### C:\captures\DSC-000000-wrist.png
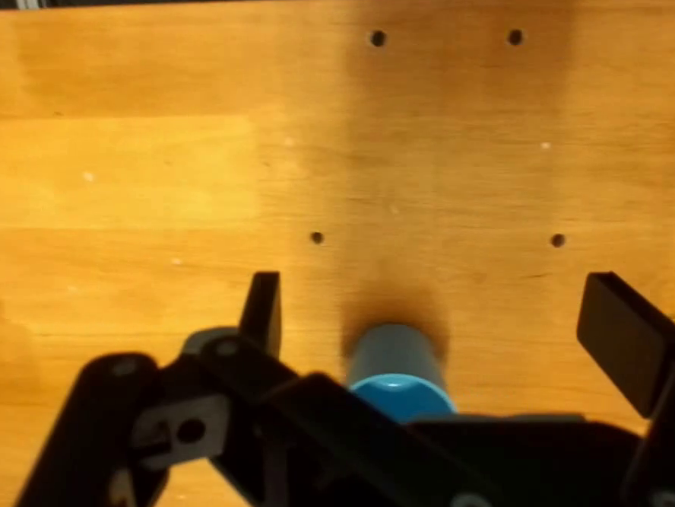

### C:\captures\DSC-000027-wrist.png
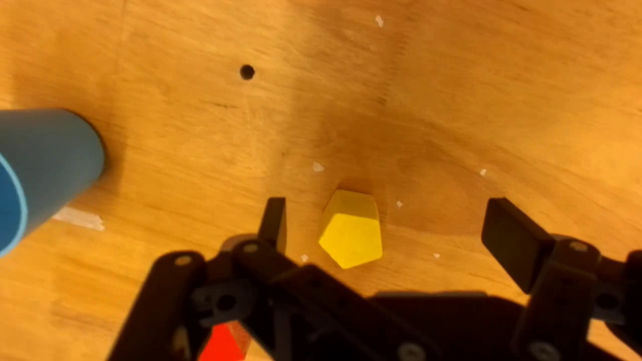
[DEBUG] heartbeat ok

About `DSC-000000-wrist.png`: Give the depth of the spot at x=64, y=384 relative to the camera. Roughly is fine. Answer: around 444 mm
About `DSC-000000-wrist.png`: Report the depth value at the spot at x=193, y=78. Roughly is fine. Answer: around 357 mm
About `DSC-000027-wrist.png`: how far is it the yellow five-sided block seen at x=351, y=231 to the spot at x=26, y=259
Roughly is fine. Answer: around 261 mm
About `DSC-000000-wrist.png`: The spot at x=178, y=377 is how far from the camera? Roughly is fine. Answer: around 112 mm
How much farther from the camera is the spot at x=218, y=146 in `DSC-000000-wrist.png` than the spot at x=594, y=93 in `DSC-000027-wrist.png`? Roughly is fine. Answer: 145 mm
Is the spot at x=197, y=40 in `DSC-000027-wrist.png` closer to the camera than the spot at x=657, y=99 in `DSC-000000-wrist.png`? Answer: yes
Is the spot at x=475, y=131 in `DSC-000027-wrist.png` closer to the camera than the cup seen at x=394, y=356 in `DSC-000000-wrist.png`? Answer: yes
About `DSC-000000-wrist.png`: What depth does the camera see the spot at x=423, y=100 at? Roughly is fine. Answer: around 348 mm
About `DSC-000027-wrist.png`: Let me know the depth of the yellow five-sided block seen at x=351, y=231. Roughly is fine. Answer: around 209 mm
